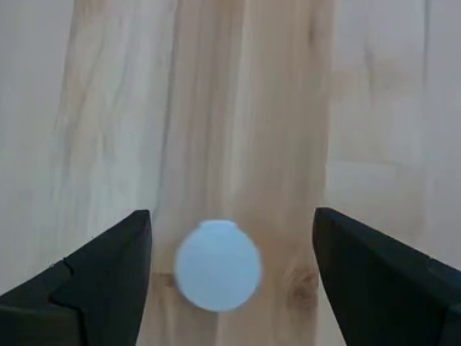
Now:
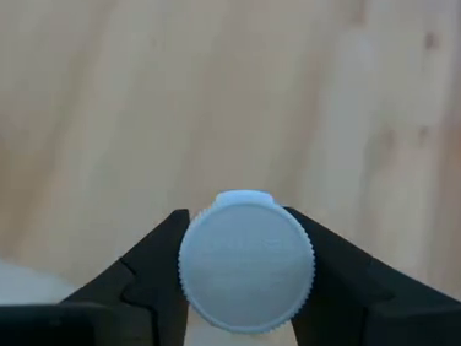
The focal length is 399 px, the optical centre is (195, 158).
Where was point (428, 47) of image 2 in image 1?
out of view
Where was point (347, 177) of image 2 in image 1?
[47, 36]
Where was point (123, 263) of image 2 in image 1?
on the gripper
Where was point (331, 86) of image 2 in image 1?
out of view
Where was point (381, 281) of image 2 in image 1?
on the gripper
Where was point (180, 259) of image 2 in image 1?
on the gripper
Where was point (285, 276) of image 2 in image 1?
moved
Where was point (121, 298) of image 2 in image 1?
on the gripper
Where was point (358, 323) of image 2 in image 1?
on the gripper
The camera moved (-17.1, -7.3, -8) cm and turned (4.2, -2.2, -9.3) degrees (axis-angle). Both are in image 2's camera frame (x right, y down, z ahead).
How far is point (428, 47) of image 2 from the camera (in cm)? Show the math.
In image 1: out of view, so can't triangulate
Depth ~ 31.1 cm
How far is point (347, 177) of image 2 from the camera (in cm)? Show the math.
In image 1: (47, 36)
Lens distortion: small
Without the rotation = (47, 36) rotated by (-4.2, 2.2, 9.3) degrees = (86, 48)
Parallax in x = 86 - 347 = -261 px
Pixels from centre = 86 - 195 = -109 px
Depth = (focal length * move right - pixels from centre * move ahead) / parallax = (399 * (-17.1) - (-109) * (-8)) / (-261) = (-6822.9 - 872) / (-261) = -7694.9 / (-261) = 29.5 cm
